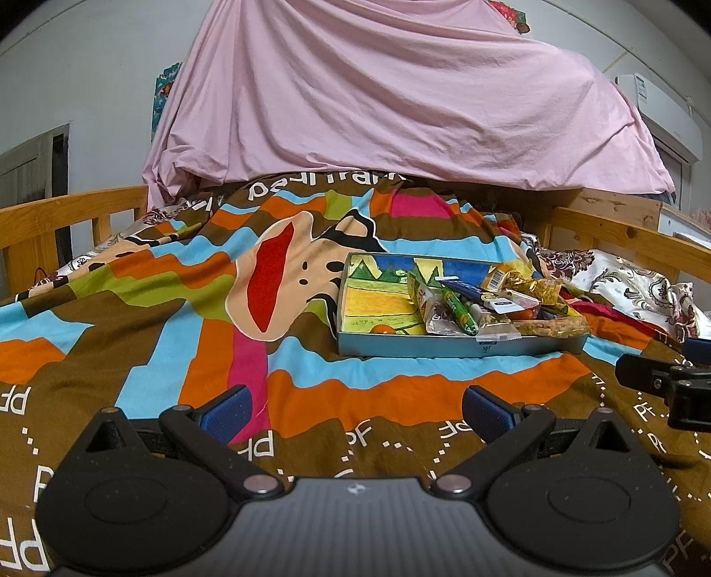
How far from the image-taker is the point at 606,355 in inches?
14.50

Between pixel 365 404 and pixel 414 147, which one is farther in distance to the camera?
pixel 414 147

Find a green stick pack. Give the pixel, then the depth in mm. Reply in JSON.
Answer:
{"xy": [460, 306], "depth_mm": 435}

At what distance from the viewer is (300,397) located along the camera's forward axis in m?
0.28

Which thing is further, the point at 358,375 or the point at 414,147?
the point at 414,147

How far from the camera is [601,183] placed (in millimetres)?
652

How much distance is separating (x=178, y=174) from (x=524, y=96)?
0.93 meters

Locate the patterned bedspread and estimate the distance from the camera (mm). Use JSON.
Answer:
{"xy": [178, 311], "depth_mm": 325}

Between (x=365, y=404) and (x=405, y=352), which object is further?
(x=405, y=352)

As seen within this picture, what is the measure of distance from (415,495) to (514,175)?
34.15 inches

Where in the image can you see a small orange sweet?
(383, 329)

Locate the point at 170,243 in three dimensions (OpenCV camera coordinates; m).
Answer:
(-0.316, -0.108, 0.484)

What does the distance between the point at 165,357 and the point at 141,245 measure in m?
0.31

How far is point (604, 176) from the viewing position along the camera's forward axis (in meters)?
0.65

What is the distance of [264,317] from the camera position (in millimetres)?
427

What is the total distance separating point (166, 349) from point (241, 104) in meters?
0.85

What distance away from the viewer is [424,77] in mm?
712

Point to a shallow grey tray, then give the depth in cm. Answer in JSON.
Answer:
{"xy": [400, 346], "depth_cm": 38.5}

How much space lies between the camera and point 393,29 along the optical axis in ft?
2.24

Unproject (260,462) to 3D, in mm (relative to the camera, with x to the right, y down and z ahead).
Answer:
(-62, 99, 188)

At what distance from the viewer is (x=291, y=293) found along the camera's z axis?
492mm
